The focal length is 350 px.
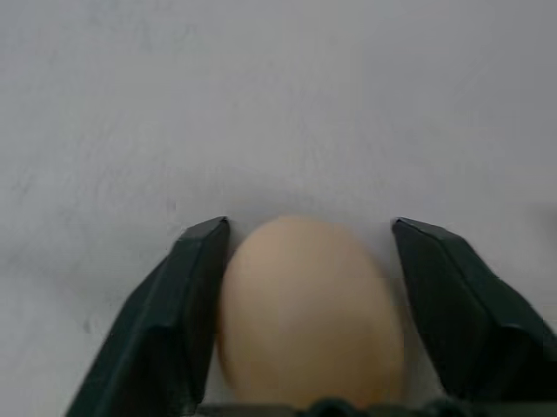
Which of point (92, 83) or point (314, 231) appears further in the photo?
point (92, 83)

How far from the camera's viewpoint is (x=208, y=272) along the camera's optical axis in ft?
0.258

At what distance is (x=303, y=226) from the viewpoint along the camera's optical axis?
92mm

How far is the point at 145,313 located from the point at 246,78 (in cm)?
9.6

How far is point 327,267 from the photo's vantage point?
8.1 cm

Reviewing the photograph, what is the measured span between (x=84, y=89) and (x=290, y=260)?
10.0 centimetres

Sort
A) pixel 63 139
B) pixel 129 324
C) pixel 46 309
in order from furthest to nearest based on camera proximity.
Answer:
pixel 63 139 > pixel 46 309 > pixel 129 324

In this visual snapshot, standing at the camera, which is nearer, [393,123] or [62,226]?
[62,226]

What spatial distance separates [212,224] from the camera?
9.7 centimetres

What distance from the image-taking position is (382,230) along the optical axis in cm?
10.3

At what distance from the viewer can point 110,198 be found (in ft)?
0.344

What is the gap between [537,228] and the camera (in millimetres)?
106

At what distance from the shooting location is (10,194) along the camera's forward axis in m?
0.103

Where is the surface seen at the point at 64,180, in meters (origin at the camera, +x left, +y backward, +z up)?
(0.067, -0.106, 0.009)

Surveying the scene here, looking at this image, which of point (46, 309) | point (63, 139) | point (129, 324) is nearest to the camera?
point (129, 324)

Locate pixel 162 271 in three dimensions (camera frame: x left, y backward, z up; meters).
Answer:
(0.024, -0.072, -0.013)

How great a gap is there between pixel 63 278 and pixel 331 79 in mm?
111

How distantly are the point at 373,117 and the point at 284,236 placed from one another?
63mm

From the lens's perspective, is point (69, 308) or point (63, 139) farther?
point (63, 139)

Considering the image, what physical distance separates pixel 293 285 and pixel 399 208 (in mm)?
50

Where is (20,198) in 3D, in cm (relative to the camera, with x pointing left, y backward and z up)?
(7.8, -10.2, 0.3)

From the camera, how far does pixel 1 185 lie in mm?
104
